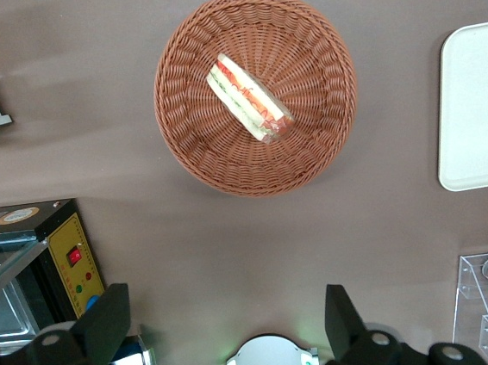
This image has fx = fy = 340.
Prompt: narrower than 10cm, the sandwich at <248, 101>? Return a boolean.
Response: true

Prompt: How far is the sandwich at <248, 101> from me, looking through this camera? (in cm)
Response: Depth: 43.7cm.

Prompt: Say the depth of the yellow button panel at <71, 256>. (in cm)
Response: Approximately 56.0cm.

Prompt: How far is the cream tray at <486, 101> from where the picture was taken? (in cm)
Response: 53.1cm.

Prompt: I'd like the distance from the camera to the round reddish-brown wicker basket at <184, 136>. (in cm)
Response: 52.3cm.

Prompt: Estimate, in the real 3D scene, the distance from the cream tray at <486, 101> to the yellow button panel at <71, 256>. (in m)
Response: They're about 0.725m apart.

